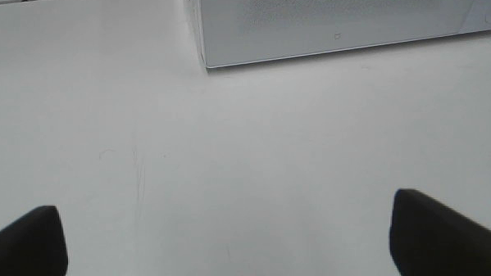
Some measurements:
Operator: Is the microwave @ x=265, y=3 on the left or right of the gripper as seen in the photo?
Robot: Right
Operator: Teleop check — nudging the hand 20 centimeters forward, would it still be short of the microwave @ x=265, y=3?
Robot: Yes
